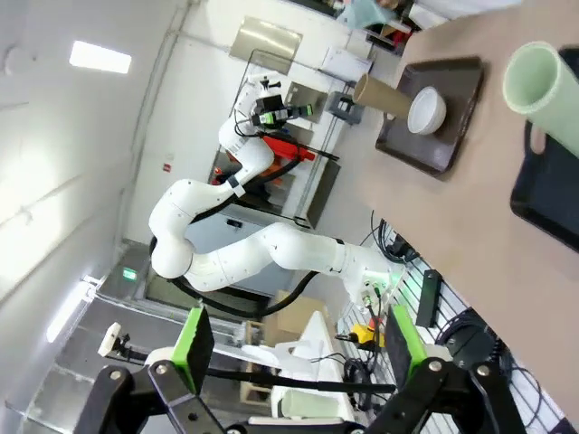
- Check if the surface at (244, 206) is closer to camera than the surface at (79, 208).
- No
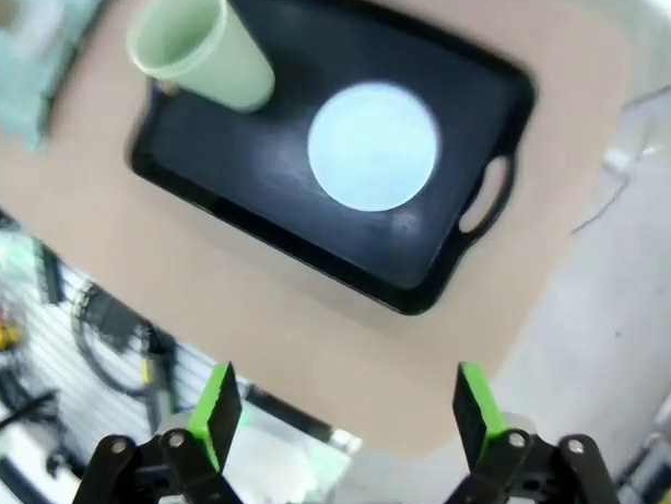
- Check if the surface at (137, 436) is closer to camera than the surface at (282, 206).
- No
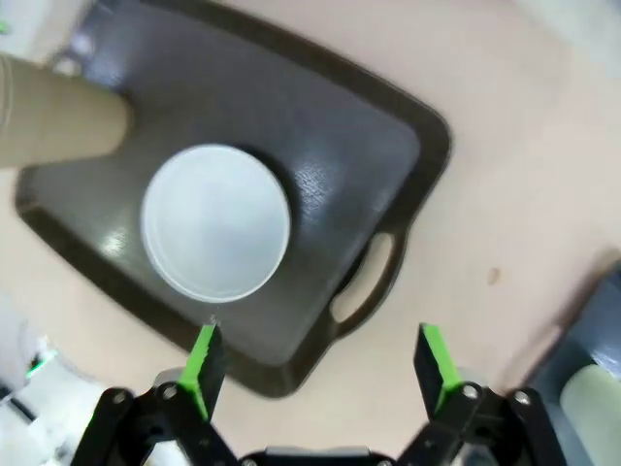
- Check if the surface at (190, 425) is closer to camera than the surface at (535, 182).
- Yes
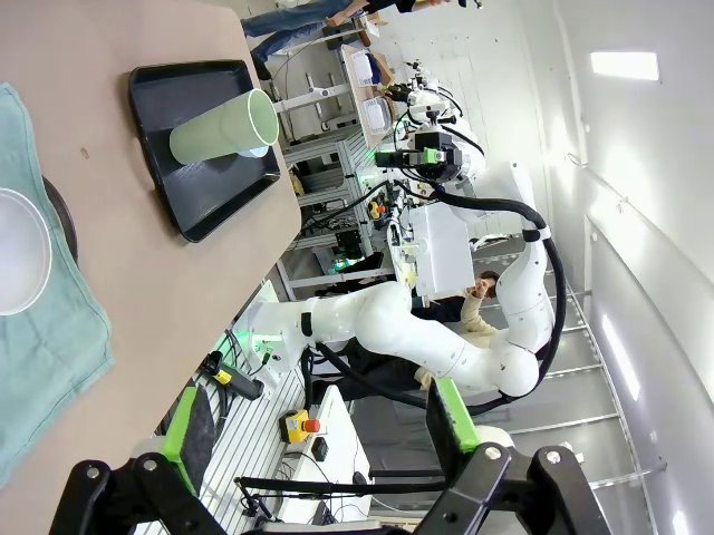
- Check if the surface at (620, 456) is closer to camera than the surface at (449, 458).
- No
